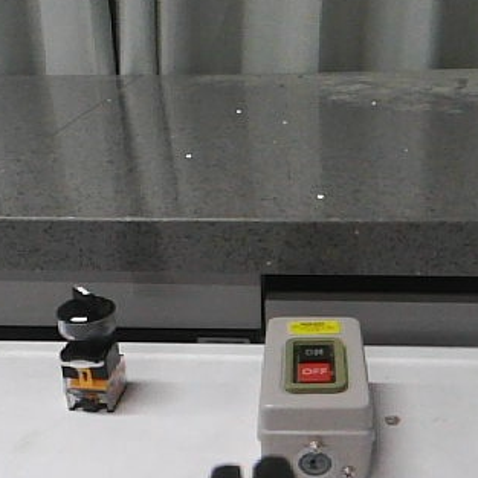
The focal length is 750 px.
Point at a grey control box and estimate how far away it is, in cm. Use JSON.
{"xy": [315, 396], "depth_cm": 38.2}
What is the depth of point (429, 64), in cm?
104.3
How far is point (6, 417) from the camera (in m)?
0.46
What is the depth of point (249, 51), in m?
1.09
